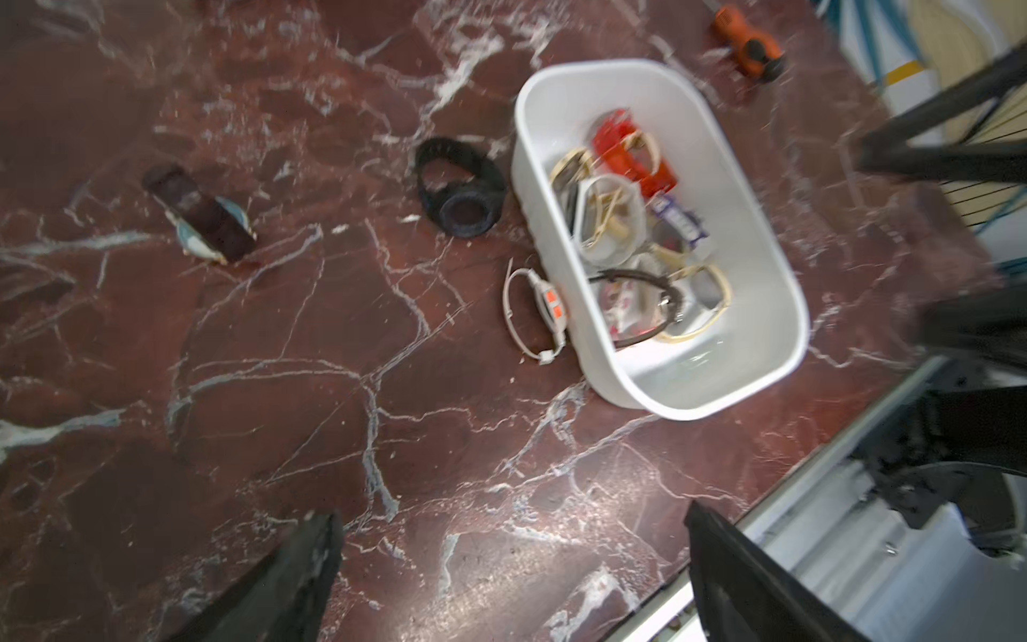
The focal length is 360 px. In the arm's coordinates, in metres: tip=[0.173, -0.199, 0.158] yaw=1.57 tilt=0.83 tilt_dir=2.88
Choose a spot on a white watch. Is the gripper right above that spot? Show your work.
White watch: at (536, 311)
Where the gripper would land: (450, 479)
Offset right in the picture ≈ 0.060 m
Offset up in the picture ≈ 0.111 m
Picture right, in the arm's axes = (cos(yaw), sin(yaw)) = (cos(1.57), sin(1.57)) = (0.001, 1.000)
Picture up, in the arm's axes = (-sin(yaw), cos(yaw)) = (-1.000, 0.001)
Move = offset right × picture right + offset up × picture up = 0.060 × (0.001, 1.000) + 0.111 × (-1.000, 0.001) = (-0.111, 0.060) m
Goal = tip + move = (0.173, -0.199) + (-0.111, 0.060) = (0.062, -0.139) m
Distance to move = √((-0.111)² + 0.060²) = 0.126 m
Lined up (within 0.02 m)? 0.126 ≥ 0.02, so no
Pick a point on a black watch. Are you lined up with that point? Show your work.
Black watch: at (461, 189)
Where the gripper would land: (450, 479)
Offset right in the picture ≈ -0.006 m (measured parallel to the ground, though from here the point appears right of the landing spot)
Offset up in the picture ≈ 0.172 m
Picture right, in the arm's axes = (cos(yaw), sin(yaw)) = (cos(1.57), sin(1.57)) = (0.001, 1.000)
Picture up, in the arm's axes = (-sin(yaw), cos(yaw)) = (-1.000, 0.001)
Move = offset right × picture right + offset up × picture up = -0.006 × (0.001, 1.000) + 0.172 × (-1.000, 0.001) = (-0.172, -0.006) m
Goal = tip + move = (0.173, -0.199) + (-0.172, -0.006) = (0.001, -0.205) m
Distance to move = √((-0.172)² + (-0.006)²) = 0.172 m
Lined up (within 0.02 m)? 0.172 ≥ 0.02, so no
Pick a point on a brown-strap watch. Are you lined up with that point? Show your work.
Brown-strap watch: at (199, 214)
Where the gripper would land: (450, 479)
Offset right in the picture ≈ -0.141 m
Offset up in the picture ≈ 0.125 m
Picture right, in the arm's axes = (cos(yaw), sin(yaw)) = (cos(1.57), sin(1.57)) = (0.001, 1.000)
Picture up, in the arm's axes = (-sin(yaw), cos(yaw)) = (-1.000, 0.001)
Move = offset right × picture right + offset up × picture up = -0.141 × (0.001, 1.000) + 0.125 × (-1.000, 0.001) = (-0.125, -0.141) m
Goal = tip + move = (0.173, -0.199) + (-0.125, -0.141) = (0.048, -0.340) m
Distance to move = √((-0.125)² + (-0.141)²) = 0.188 m
Lined up (within 0.02 m)? 0.188 ≥ 0.02, so no
